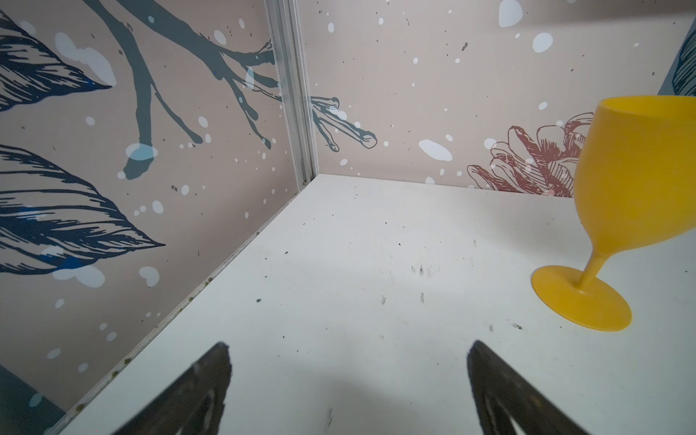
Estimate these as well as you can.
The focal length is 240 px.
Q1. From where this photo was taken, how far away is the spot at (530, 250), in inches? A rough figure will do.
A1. ~12 in.

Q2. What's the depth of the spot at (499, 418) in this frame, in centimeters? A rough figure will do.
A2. ~8 cm.

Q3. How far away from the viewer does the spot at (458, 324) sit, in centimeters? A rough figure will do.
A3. ~23 cm.

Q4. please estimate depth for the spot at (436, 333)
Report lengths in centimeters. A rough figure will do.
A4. ~22 cm.

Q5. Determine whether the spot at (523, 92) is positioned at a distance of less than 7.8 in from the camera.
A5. No.

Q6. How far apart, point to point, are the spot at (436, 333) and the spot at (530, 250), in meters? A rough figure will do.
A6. ~0.17 m.

